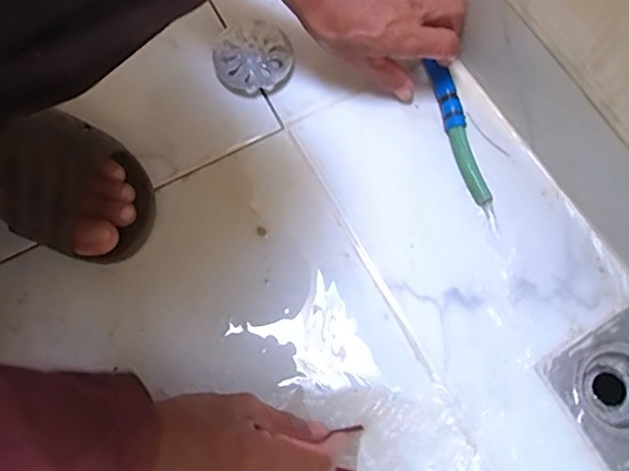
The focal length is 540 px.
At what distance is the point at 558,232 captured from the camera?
454 mm

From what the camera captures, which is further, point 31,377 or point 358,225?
point 358,225

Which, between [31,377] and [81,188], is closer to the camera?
[31,377]

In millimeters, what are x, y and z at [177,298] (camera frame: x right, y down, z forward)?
(-112, 51, 446)

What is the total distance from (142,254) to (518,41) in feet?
1.151

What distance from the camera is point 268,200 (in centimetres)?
46.7

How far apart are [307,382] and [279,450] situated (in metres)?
0.088

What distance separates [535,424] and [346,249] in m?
0.201

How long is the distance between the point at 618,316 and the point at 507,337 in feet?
0.324

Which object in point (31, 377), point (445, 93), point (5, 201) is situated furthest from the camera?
point (445, 93)

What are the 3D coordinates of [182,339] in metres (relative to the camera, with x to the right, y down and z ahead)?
(-0.105, 0.082, 0.434)

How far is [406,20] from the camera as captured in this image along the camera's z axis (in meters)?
0.421

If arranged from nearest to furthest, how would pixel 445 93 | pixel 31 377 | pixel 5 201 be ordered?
pixel 31 377 → pixel 5 201 → pixel 445 93

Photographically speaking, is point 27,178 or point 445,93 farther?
point 445,93

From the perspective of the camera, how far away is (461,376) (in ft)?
1.389

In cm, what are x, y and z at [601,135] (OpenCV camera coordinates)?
(21.9, -7.6, 40.0)

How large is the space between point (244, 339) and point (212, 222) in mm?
102

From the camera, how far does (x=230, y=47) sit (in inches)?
19.58

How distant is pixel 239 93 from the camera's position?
0.497m

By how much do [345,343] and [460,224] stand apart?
14.3cm

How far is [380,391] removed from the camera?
41.9cm

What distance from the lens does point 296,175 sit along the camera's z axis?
475 mm

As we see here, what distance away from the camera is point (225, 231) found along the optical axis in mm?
460
